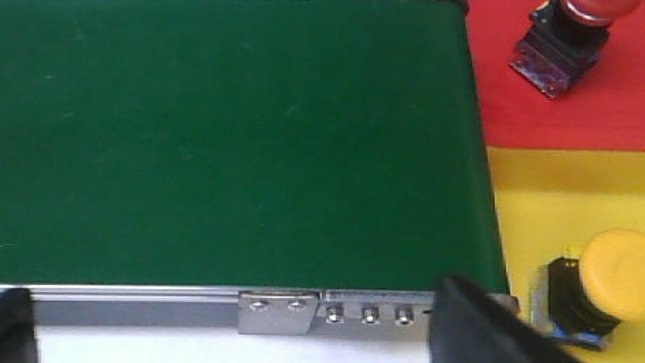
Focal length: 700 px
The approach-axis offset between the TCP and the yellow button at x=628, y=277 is 14.3 cm.
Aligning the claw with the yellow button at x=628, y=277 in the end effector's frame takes 15.2 cm right and 7.5 cm down.
